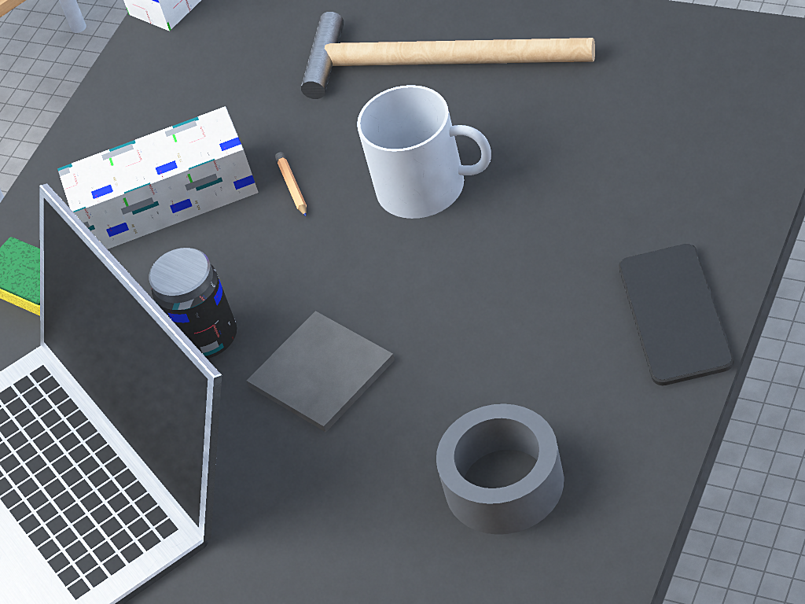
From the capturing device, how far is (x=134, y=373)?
184.5 cm

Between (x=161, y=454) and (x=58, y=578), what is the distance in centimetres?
14.4

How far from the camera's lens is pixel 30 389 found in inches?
78.08

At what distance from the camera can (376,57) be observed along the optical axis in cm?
219.3

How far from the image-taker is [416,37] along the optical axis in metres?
2.230

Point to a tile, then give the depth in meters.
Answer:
[321,370], 1.934 meters

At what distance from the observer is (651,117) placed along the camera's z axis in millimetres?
2085

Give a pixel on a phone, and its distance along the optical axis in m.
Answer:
(675, 314), 1.901 m

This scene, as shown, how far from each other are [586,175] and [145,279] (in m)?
0.461

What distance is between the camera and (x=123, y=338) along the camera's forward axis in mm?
1844

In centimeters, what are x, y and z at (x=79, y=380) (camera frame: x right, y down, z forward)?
(-31.2, 7.6, 196.0)

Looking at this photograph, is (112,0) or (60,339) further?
(112,0)

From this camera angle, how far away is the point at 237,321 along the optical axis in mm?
2008

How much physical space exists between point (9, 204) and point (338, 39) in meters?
0.400

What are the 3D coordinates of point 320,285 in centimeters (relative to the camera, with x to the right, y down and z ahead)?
(-8.2, -1.6, 201.8)

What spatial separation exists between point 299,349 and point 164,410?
18.9 cm

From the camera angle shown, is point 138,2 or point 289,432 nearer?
point 289,432

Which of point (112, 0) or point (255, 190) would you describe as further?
point (112, 0)

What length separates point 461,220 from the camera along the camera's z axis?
204.0 cm
